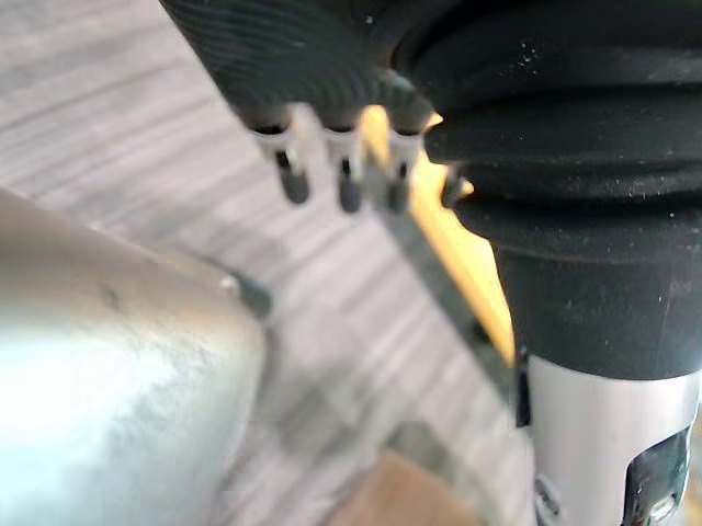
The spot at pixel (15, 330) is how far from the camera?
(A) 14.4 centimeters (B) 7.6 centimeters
(B) 7.6 centimeters
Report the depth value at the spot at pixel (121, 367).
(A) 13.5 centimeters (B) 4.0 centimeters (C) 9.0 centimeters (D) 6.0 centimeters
(C) 9.0 centimeters
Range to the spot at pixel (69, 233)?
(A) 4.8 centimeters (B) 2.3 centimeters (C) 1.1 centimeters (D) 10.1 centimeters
(D) 10.1 centimeters
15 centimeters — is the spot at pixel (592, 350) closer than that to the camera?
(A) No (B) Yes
(B) Yes
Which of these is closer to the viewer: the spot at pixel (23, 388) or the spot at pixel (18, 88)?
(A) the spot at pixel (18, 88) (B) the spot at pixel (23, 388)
(B) the spot at pixel (23, 388)
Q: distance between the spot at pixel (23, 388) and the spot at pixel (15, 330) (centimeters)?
1.4 centimeters.
